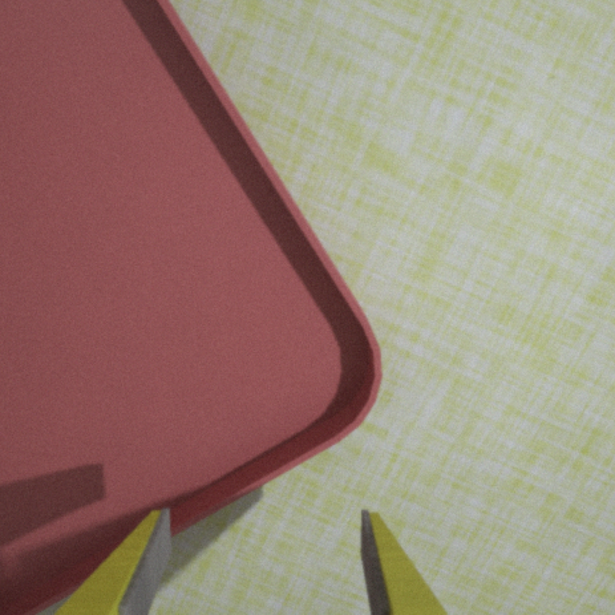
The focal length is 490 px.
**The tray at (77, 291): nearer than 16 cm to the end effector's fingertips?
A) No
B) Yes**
B

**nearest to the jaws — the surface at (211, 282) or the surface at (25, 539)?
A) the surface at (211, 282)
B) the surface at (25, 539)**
A

